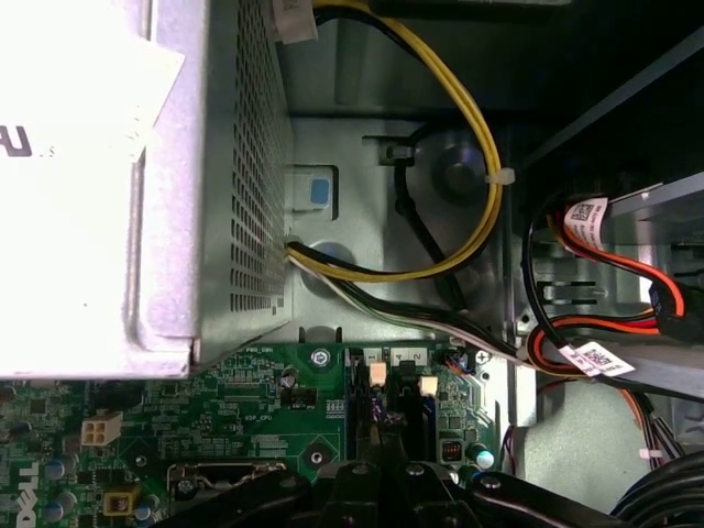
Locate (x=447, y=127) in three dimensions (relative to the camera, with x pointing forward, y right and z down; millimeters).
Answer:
(215, 48, -71)

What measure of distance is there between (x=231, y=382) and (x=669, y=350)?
16.0cm

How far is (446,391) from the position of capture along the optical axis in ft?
0.644

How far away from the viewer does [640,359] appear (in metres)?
0.121

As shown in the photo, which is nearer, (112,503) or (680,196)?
(680,196)

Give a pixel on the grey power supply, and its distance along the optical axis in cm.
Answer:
[98,188], 5.3 cm

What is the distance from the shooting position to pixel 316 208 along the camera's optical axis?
20.9cm

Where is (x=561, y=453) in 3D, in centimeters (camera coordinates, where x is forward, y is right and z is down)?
(21.1, 10.3, 9.0)

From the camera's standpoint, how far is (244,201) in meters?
0.086

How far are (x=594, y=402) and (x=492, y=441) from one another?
0.201 feet

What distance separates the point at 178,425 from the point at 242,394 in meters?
0.030

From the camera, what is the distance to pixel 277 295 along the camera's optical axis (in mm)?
147

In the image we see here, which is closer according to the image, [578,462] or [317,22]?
[317,22]

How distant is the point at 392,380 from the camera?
0.622 feet

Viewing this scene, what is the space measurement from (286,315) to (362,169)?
8.3cm

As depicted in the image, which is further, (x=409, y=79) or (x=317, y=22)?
(x=409, y=79)

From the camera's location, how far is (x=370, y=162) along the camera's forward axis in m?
0.213

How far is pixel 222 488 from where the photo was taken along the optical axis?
0.598 ft
